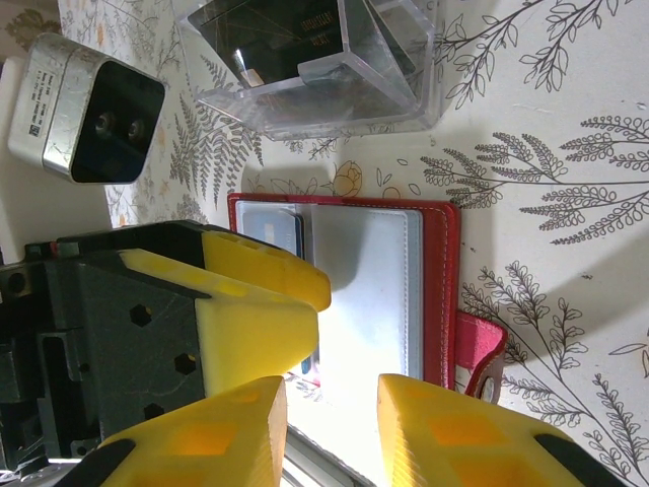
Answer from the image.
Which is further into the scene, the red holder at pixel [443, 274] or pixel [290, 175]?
Pixel [290, 175].

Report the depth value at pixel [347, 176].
Roughly 18.2 centimetres.

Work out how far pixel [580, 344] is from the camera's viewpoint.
Roughly 12.0 centimetres.

